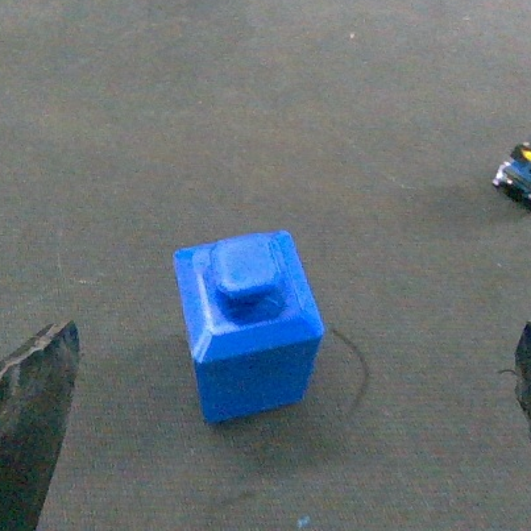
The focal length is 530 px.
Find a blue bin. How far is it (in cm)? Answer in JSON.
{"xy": [254, 326], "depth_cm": 17.6}
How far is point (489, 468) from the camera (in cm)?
21.9
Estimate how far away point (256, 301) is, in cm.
17.8
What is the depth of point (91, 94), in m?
0.368
